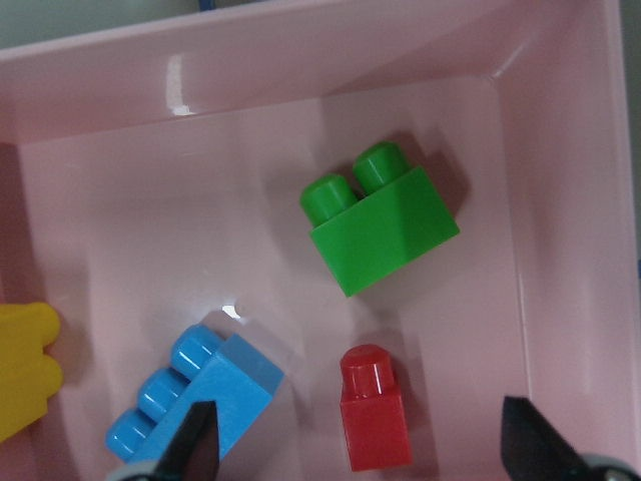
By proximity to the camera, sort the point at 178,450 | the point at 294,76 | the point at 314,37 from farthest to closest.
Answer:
1. the point at 294,76
2. the point at 314,37
3. the point at 178,450

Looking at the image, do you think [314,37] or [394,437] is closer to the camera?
[314,37]

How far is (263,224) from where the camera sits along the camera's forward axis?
260 millimetres

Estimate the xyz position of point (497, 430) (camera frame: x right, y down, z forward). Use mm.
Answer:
(97, 105, 258)

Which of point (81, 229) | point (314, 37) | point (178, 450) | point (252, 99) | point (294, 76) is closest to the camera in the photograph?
point (178, 450)

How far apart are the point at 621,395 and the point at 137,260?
241 millimetres

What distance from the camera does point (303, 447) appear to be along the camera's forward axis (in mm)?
271

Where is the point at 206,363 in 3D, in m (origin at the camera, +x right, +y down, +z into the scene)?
(-0.059, 0.062, 0.237)

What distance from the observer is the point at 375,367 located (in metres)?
0.234

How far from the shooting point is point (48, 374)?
26.6 cm

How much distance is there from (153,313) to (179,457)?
0.565 feet

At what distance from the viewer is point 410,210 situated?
222mm

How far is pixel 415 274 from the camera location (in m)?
0.255

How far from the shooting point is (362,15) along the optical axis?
0.161 metres

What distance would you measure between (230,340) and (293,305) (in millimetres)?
39

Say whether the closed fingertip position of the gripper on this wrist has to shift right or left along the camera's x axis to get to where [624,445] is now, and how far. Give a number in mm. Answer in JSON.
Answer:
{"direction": "right", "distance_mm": 95}

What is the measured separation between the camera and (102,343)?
27.7 cm

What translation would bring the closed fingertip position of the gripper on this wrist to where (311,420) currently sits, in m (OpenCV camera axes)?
(-0.018, 0.046, 0.109)

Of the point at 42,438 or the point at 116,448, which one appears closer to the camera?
the point at 116,448

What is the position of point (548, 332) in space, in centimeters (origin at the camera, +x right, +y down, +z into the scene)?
(10.8, 4.4, 22.3)

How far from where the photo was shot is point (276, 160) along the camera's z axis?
10.08 inches

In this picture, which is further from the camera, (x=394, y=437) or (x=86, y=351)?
(x=86, y=351)

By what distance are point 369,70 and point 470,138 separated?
2.62 inches

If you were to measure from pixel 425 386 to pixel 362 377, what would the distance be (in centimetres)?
4.8

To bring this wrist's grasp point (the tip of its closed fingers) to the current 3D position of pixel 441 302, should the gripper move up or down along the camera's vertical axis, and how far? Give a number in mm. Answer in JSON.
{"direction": "up", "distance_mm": 24}

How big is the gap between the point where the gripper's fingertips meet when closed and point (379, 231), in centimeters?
9.1

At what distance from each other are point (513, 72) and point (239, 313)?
0.621 feet
